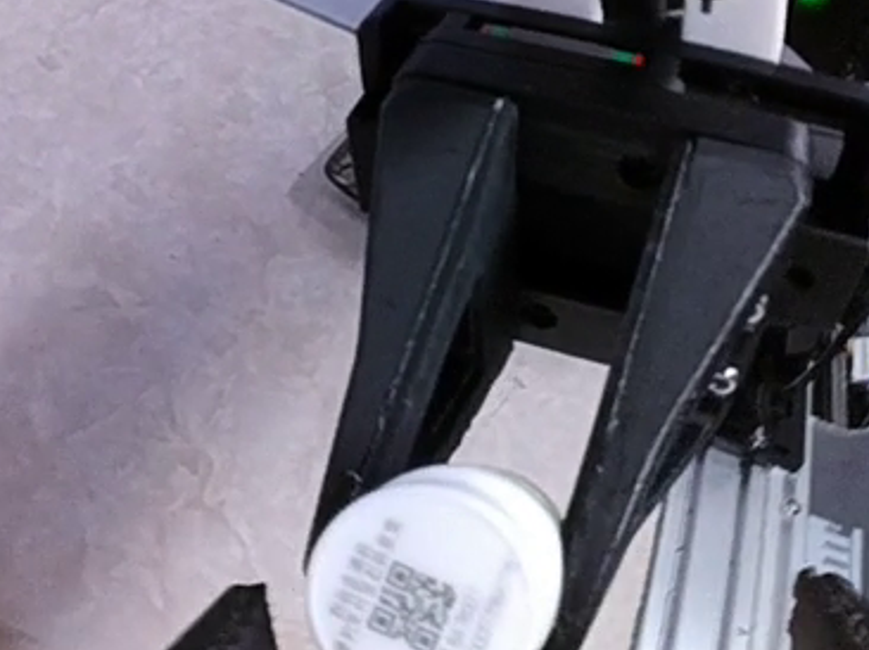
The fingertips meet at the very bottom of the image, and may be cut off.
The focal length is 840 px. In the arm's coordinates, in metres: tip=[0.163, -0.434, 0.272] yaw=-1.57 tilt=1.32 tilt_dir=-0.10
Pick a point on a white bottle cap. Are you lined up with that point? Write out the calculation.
White bottle cap: at (435, 577)
Where the gripper would land if lowered vertically: (535, 625)
Offset right in the image ≈ -0.016 m
Offset up in the image ≈ -0.001 m
Image right, in the arm's axes = (cos(yaw), sin(yaw)) = (cos(-1.57), sin(-1.57)) = (0.001, -1.000)
Image up, in the arm's axes = (-sin(yaw), cos(yaw)) = (1.000, 0.001)
Move = offset right · image right + offset up · image up = -0.016 · (0.001, -1.000) + (-0.001) · (1.000, 0.001) = (-0.001, 0.016) m
Goal = tip + move = (0.163, -0.434) + (-0.001, 0.016) = (0.162, -0.418) m
Length of the move = √((-0.001)² + 0.016²) = 0.016 m
Lined up (within 0.02 m)? 0.016 < 0.02, so yes
